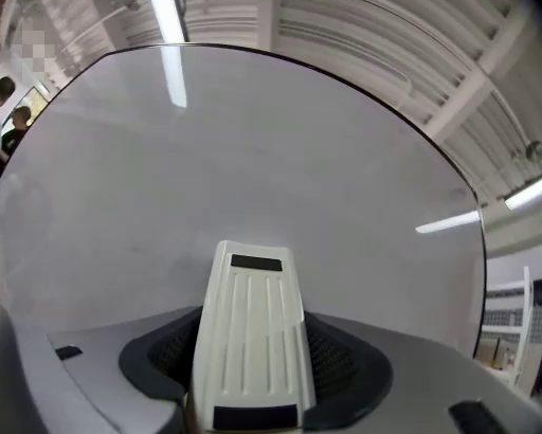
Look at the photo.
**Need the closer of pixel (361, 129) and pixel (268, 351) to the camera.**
Pixel (268, 351).

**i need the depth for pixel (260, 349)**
6.4 cm.

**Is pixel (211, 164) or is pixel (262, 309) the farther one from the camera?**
Pixel (211, 164).

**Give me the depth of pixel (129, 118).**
13.6 cm.

